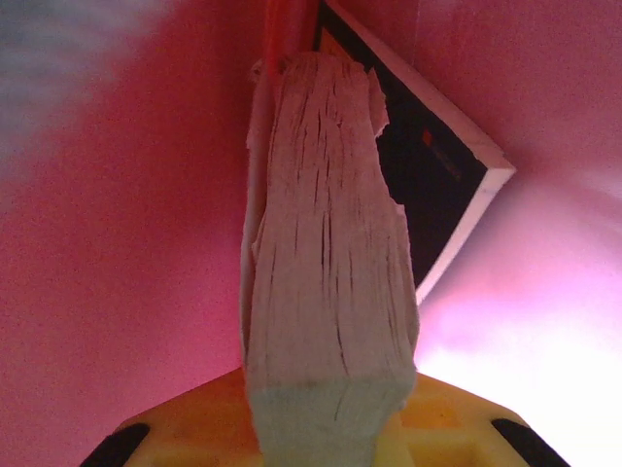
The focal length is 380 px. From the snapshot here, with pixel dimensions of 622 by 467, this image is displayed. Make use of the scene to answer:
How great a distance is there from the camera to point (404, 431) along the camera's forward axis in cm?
6.0

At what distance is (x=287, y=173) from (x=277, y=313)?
2.7 cm

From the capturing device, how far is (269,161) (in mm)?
76

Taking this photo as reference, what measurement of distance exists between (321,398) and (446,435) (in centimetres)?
2.2

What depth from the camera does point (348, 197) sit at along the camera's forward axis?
6.9cm

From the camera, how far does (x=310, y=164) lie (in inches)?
2.88

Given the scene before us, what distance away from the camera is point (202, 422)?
64 mm

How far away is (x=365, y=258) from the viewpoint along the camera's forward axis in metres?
0.063

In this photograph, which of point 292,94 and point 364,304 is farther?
point 292,94

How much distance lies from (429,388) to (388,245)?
0.103 ft

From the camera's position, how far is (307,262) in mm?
61

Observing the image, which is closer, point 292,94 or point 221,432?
point 221,432

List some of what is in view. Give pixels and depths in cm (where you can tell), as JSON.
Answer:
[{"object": "flat dark book", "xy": [437, 186]}, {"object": "thick pale-paged book", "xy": [326, 264], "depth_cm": 6.1}]

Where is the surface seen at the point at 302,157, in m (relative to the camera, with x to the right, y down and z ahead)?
(-0.002, -0.015, 0.074)

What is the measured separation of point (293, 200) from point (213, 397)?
0.041m

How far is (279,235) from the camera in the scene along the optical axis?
6.4 centimetres

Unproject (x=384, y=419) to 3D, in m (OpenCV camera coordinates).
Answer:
(0.011, 0.028, 0.056)

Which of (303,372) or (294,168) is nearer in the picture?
(303,372)
